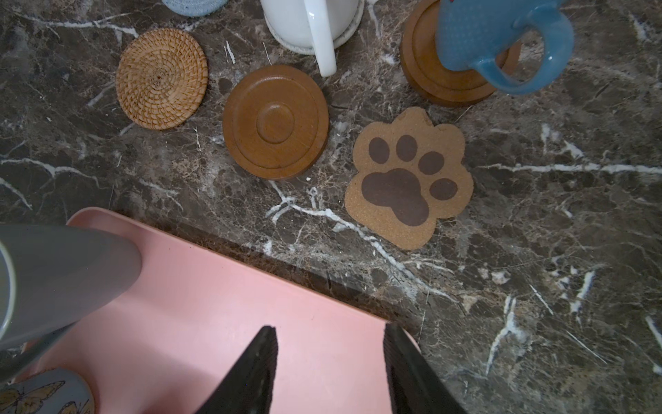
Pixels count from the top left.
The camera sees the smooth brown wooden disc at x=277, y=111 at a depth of twenty-four centimetres.
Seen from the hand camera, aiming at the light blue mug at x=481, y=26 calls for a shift up.
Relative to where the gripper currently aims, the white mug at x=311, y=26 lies one centimetre to the left and twelve centimetres up.
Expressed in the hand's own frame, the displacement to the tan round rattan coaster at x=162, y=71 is eighteen centimetres to the left, ten centimetres up and twenty-three centimetres forward.
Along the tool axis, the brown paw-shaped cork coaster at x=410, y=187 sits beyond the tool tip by fourteen centimetres.
